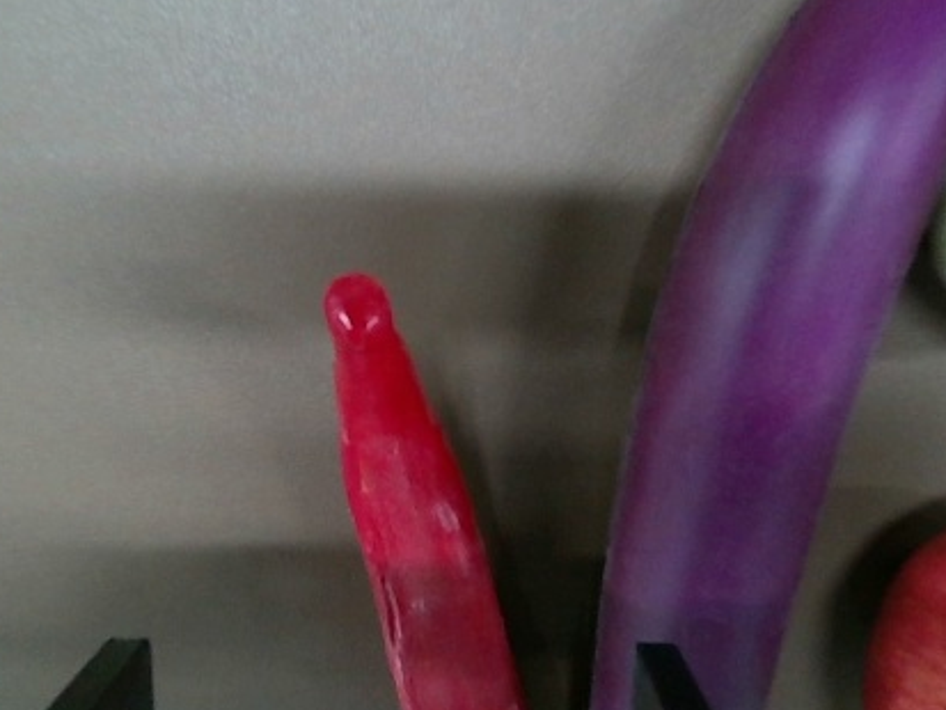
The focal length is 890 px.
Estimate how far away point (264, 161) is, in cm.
17.5
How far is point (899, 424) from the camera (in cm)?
19.8
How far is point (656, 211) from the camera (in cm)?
18.2
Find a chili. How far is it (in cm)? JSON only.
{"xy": [431, 633], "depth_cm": 18.2}
